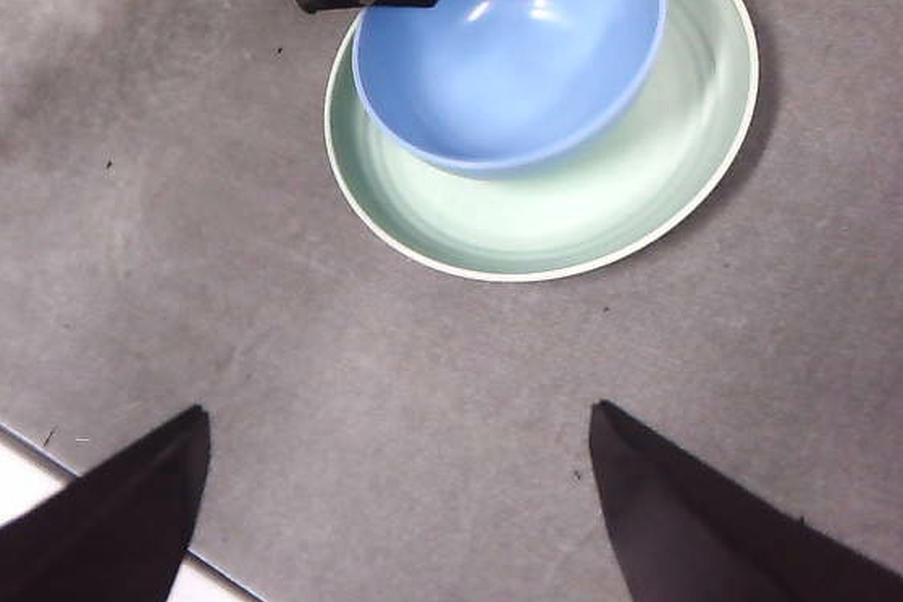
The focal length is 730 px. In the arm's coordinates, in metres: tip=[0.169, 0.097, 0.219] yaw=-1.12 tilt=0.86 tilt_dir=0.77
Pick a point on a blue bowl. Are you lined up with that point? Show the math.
Blue bowl: at (488, 81)
Where the gripper would land if lowered straight down: (565, 524)
Offset right in the picture ~ -0.018 m
Offset up in the picture ~ 0.213 m
Picture right, in the arm's axes = (cos(yaw), sin(yaw)) = (cos(-1.12), sin(-1.12)) = (0.436, -0.900)
Picture up, in the arm's axes = (-sin(yaw), cos(yaw)) = (0.900, 0.436)
Move = offset right * picture right + offset up * picture up = -0.018 * (0.436, -0.900) + 0.213 * (0.900, 0.436) = (0.184, 0.109) m
Goal = tip + move = (0.169, 0.097) + (0.184, 0.109) = (0.353, 0.206) m
Distance to move = sqrt(0.184**2 + 0.109**2) = 0.214 m
Lined up (within 0.02 m)? 0.214 >= 0.02, so no
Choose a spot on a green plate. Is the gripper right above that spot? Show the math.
Green plate: at (588, 210)
Where the gripper would land if lowered straight down: (565, 524)
Offset right in the picture ~ 0.024 m
Offset up in the picture ~ 0.134 m
Picture right, in the arm's axes = (cos(yaw), sin(yaw)) = (cos(-1.12), sin(-1.12)) = (0.436, -0.900)
Picture up, in the arm's axes = (-sin(yaw), cos(yaw)) = (0.900, 0.436)
Move = offset right * picture right + offset up * picture up = 0.024 * (0.436, -0.900) + 0.134 * (0.900, 0.436) = (0.131, 0.037) m
Goal = tip + move = (0.169, 0.097) + (0.131, 0.037) = (0.300, 0.134) m
Distance to move = sqrt(0.131**2 + 0.037**2) = 0.136 m
Lined up (within 0.02 m)? 0.136 >= 0.02, so no
